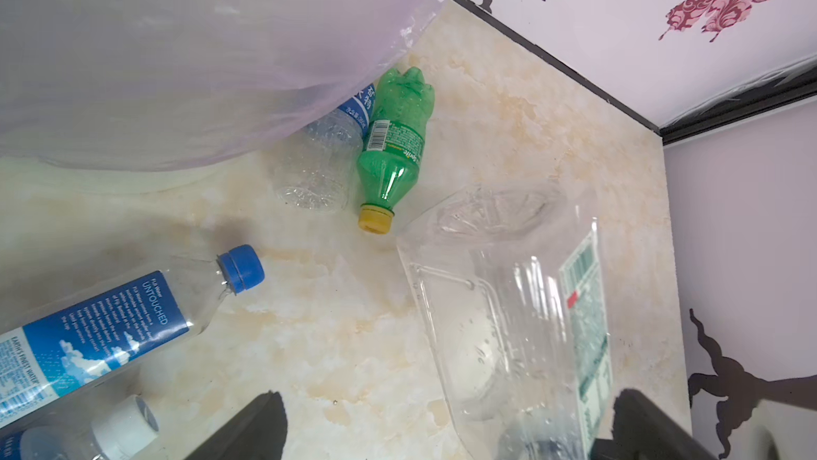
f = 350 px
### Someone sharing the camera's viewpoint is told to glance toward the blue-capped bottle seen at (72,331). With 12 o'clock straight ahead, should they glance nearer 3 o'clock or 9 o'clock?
9 o'clock

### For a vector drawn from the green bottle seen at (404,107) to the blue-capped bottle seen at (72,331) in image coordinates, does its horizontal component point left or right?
left

